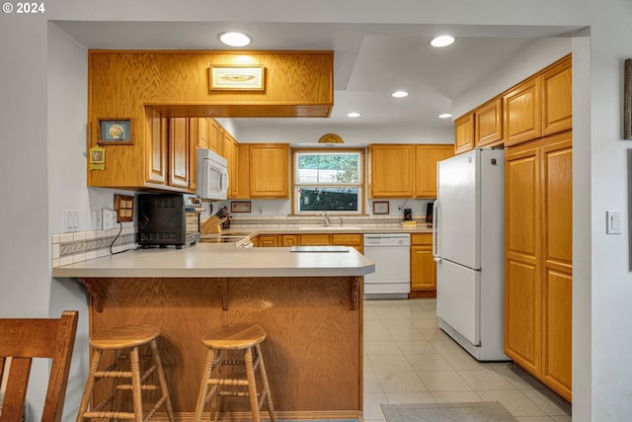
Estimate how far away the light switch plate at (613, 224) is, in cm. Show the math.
Endpoints: (613, 210), (613, 234)
Real span ≈ 11.4 cm
Span in the image = 234 - 210 = 24 px
Focal length ≈ 370 px
Depth = focal length × real span / span in the image = 370 × 11.4 / 24 = 175.8 cm
